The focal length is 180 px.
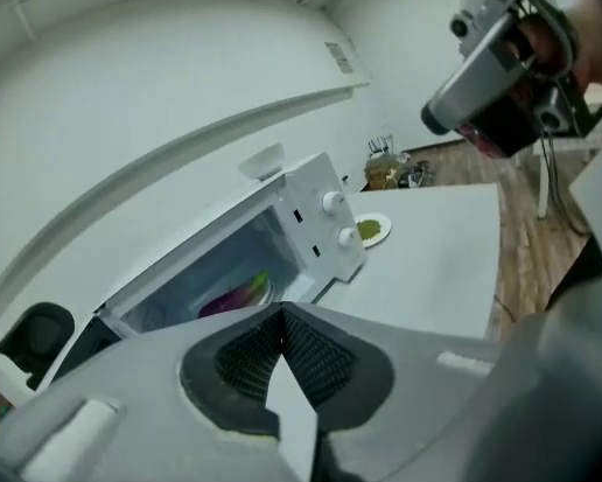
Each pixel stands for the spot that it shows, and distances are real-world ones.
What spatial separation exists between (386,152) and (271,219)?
2.80 meters

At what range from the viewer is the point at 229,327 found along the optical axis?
0.260 ft

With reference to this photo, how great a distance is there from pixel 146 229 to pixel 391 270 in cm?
135.0

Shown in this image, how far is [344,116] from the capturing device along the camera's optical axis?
202.6 centimetres

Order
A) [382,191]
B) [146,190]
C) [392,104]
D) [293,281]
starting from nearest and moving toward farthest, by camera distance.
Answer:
[293,281], [382,191], [146,190], [392,104]

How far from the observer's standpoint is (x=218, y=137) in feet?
3.73

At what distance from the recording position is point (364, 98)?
2.32 m

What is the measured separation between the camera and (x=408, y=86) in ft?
6.52

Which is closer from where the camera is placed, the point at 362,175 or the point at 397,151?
the point at 362,175

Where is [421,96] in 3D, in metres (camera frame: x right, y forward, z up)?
(1.975, 1.958, 2.171)

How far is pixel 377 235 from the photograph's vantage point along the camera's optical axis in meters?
0.44

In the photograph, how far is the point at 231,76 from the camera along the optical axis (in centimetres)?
98.0

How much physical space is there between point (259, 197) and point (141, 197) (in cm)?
119.0

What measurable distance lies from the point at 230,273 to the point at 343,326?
0.48 meters

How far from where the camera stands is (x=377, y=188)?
2428 mm

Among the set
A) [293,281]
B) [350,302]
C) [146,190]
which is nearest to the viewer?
[350,302]

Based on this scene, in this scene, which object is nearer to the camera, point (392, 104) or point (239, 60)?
point (239, 60)

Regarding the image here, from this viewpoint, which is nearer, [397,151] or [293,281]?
[293,281]

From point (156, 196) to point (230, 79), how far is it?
42.34 inches

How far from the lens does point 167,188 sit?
0.98 meters

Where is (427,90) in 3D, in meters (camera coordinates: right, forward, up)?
(2.025, 1.837, 2.200)

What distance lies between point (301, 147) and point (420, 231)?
62.55 inches

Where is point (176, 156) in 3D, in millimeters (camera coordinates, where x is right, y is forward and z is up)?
(-873, 977, 577)
